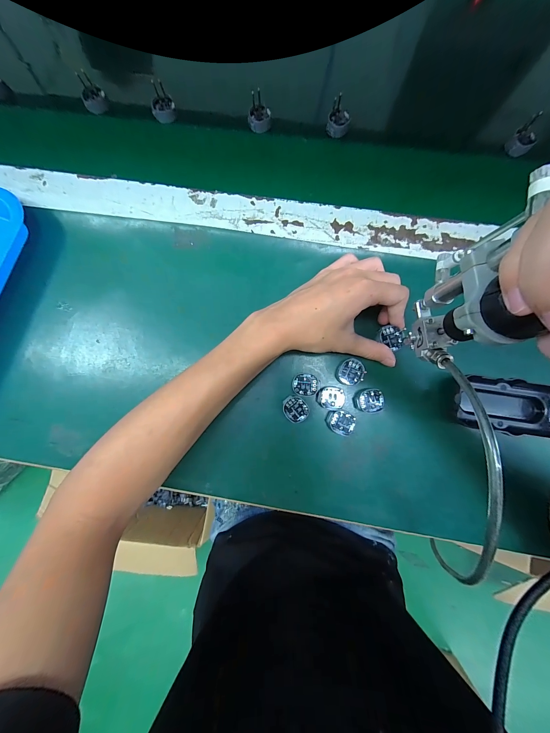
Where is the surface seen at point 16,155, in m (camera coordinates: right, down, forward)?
(-0.423, -0.345, 0.411)

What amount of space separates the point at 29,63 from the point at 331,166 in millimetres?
1117

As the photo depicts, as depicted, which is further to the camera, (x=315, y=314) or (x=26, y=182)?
(x=26, y=182)

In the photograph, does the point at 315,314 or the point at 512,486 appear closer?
the point at 315,314

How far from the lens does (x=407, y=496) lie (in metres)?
0.264

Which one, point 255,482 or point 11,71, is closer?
point 255,482

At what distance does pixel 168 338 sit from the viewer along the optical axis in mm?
285

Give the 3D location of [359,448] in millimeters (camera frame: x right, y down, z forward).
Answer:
(89, 86, 264)

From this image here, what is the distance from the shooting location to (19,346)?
29.1cm

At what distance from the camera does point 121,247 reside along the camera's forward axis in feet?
0.963

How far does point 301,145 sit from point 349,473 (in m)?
0.407

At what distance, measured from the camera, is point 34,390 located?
0.941 ft

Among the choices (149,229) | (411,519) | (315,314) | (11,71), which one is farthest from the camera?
(11,71)

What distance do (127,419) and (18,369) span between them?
0.182 metres

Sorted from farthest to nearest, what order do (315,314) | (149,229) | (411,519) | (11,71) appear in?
(11,71), (149,229), (411,519), (315,314)

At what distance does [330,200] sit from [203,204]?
185 mm

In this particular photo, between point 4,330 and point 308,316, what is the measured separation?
1.151 ft

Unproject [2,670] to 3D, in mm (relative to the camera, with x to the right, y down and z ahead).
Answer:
(-148, 166, 137)

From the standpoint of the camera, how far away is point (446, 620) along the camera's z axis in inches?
36.38

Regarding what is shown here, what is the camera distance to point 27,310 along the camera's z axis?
0.967 feet

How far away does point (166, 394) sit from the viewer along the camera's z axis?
23.1cm

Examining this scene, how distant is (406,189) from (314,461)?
363 millimetres

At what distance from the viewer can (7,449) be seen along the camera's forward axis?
0.279 metres
